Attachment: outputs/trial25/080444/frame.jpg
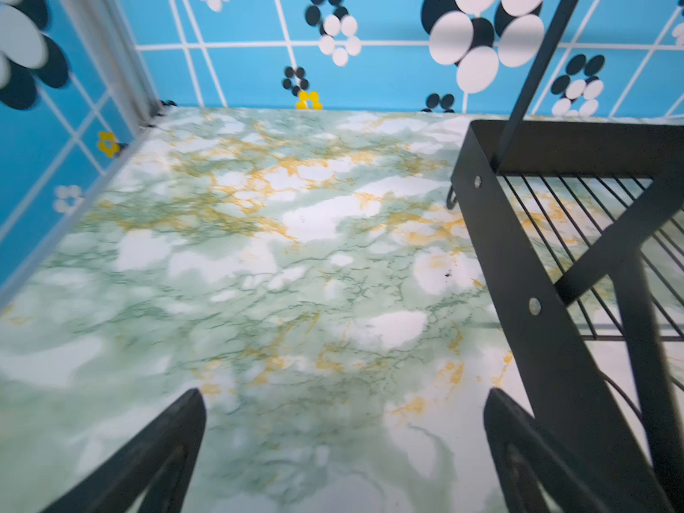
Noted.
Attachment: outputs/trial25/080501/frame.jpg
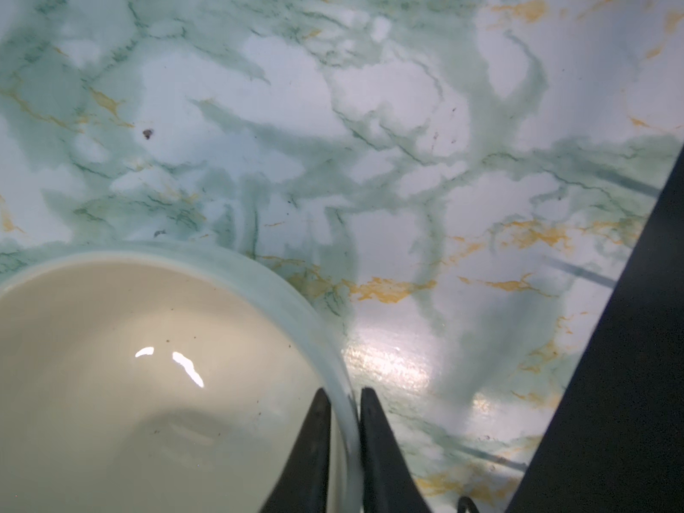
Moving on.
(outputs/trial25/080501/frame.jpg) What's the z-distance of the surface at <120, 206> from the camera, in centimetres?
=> 12.5 cm
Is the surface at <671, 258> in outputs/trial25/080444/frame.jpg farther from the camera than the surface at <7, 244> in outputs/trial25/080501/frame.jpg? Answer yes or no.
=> Yes
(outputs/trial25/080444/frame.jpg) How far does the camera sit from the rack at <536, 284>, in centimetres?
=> 15.2 cm
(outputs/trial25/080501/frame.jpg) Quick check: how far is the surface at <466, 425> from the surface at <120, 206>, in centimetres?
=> 18.4 cm
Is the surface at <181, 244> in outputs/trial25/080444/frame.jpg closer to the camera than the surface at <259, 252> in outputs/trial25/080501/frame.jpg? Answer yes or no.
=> No
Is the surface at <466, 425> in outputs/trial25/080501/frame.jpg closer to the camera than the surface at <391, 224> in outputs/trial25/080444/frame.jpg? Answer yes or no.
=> Yes
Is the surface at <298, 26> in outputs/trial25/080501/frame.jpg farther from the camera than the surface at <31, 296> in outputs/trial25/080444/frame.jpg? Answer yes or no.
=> No
